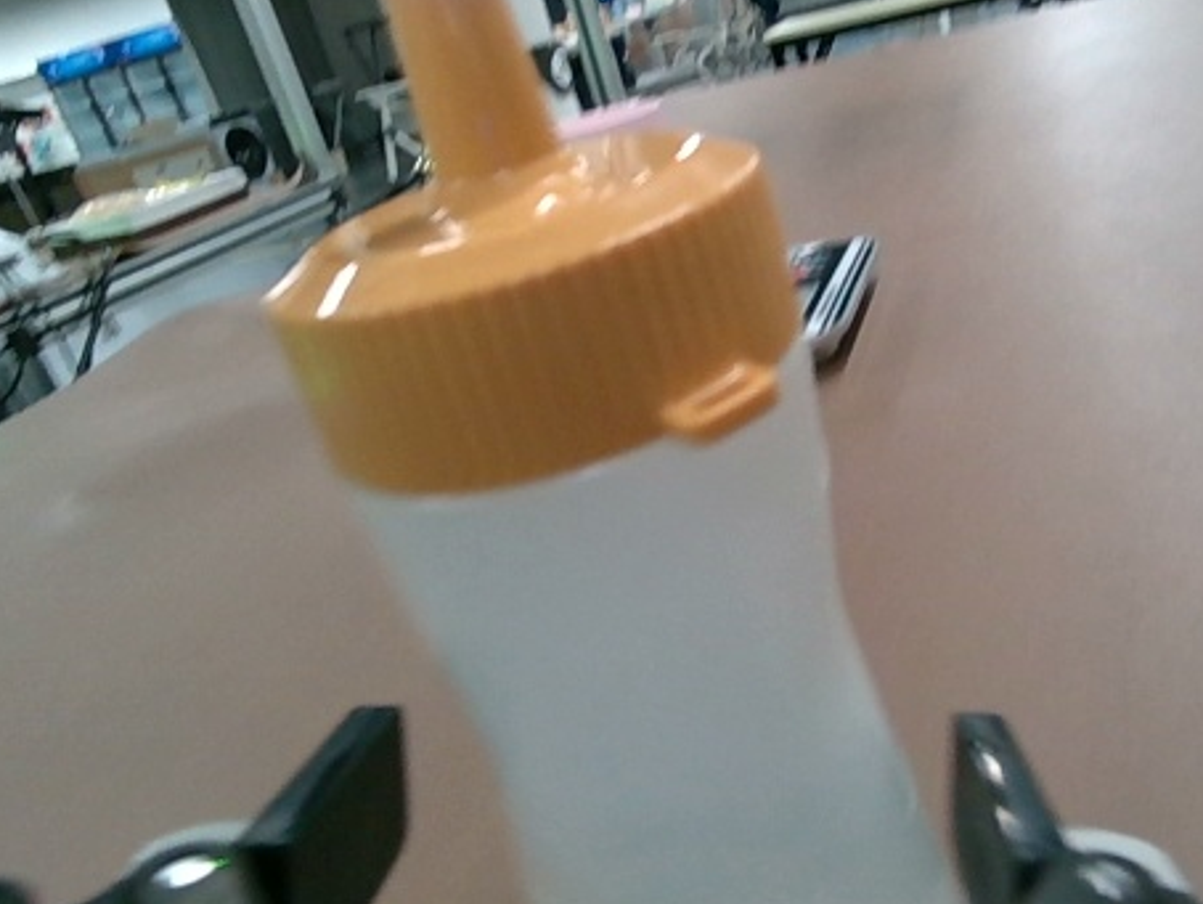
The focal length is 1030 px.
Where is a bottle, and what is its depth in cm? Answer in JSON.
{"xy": [549, 361], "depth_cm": 8.5}
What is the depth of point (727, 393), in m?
0.092
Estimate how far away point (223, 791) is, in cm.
28.5
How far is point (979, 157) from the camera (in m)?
0.775
